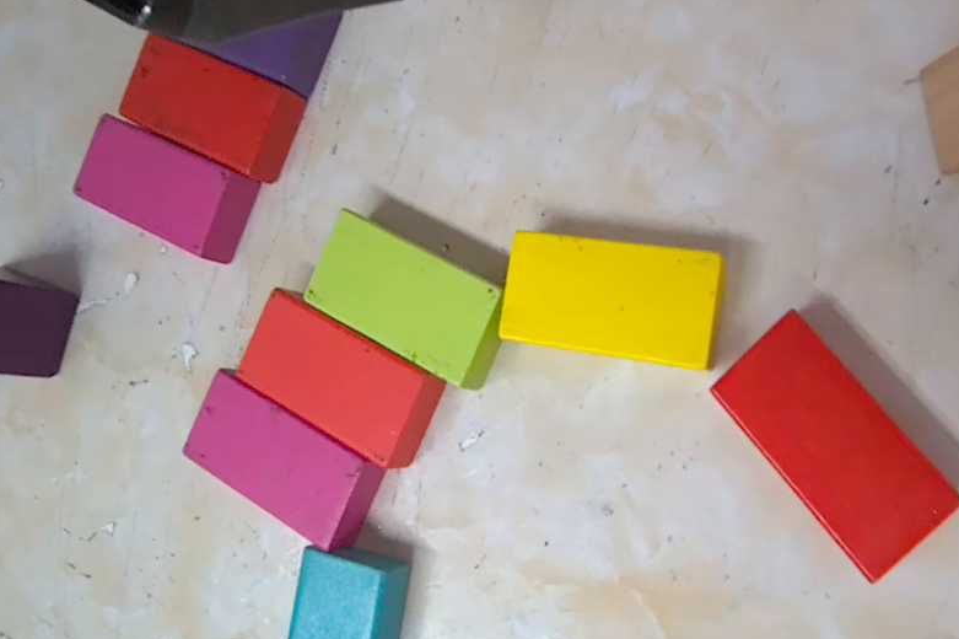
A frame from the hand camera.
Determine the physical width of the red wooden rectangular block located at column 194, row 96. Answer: 3.0 cm
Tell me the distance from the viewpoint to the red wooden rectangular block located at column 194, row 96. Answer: 27.7 cm
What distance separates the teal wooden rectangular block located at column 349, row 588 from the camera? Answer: 24.3 cm
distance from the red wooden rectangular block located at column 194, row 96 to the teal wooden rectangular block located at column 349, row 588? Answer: 16.0 cm
